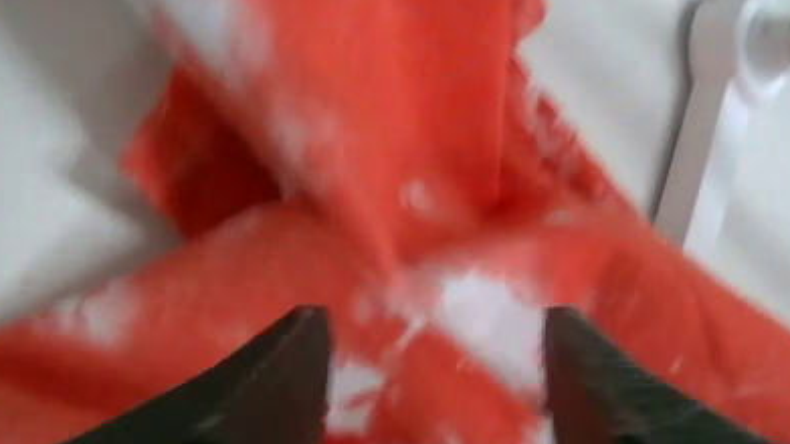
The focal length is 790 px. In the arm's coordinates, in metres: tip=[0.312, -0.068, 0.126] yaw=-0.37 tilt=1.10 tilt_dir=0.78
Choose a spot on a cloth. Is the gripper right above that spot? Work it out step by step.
Cloth: pixel (316, 146)
Going straight down, the gripper lands at: (200, 306)
Error right in the picture: about 0.012 m
Error up in the picture: about 0.044 m
Picture right, in the arm's axes = (cos(yaw), sin(yaw)) = (cos(-0.37), sin(-0.37)) = (0.932, -0.362)
Picture up, in the arm's axes = (-sin(yaw), cos(yaw)) = (0.362, 0.932)
Move = error right * picture right + error up * picture up = 0.012 * (0.932, -0.362) + 0.044 * (0.362, 0.932) = (0.027, 0.037) m
Target = tip + move = (0.312, -0.068) + (0.027, 0.037) = (0.339, -0.031) m
Distance to move = sqrt(0.027^2 + 0.037^2) = 0.046 m
Lined up (within 0.02 m)? 0.046 >= 0.02, so no
